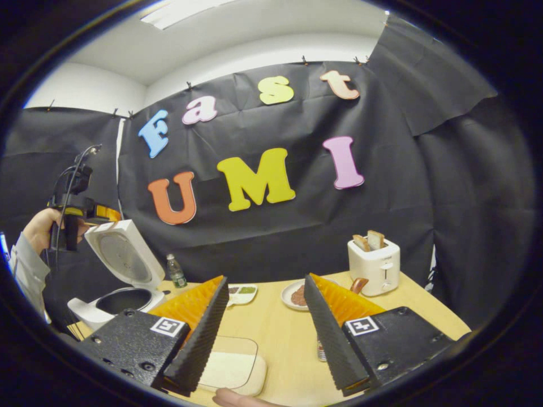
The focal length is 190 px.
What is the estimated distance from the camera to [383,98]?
79.4 centimetres

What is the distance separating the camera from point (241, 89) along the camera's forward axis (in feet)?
3.10

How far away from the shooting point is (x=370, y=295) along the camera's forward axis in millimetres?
415

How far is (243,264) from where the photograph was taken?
3.047ft

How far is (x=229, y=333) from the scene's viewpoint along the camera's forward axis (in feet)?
1.21

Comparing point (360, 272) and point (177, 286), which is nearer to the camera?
point (360, 272)

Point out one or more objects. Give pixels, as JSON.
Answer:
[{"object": "light panel", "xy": [182, 8]}]

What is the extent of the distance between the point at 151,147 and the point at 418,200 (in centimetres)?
155.2

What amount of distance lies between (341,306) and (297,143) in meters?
0.92

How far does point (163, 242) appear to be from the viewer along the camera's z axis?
0.85 m

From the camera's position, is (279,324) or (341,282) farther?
(341,282)

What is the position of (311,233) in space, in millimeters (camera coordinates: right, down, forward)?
(203, 168, 887)

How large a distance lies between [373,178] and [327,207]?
0.30m

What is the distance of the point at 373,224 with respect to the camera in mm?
823

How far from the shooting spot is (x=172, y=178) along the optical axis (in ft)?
2.90

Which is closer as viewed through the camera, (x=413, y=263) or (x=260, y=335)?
(x=260, y=335)

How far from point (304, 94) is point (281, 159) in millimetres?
508

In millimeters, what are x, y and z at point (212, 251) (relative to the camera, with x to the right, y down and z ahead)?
(-316, 294, 923)
